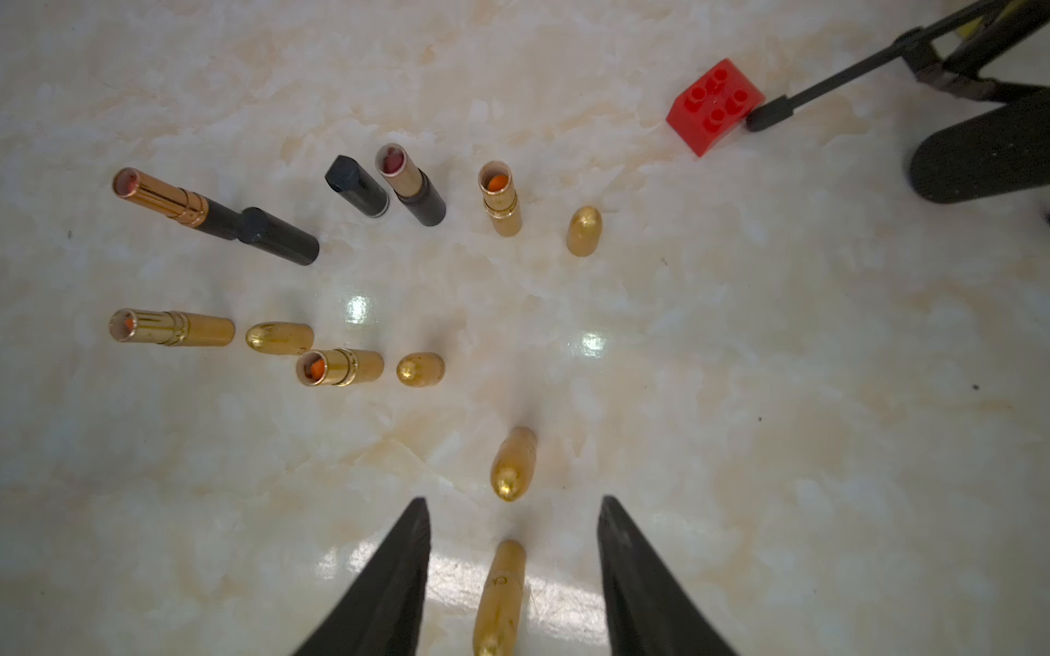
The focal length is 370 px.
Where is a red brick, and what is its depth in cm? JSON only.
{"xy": [713, 107], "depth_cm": 21.5}
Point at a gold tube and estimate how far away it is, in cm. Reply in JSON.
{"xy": [500, 198], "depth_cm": 17.9}
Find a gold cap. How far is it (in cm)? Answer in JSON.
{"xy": [583, 230], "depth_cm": 19.9}
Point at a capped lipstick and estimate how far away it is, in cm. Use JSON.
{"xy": [500, 596], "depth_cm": 17.1}
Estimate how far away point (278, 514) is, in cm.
22.9
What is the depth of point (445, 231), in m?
0.243
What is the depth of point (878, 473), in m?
0.200
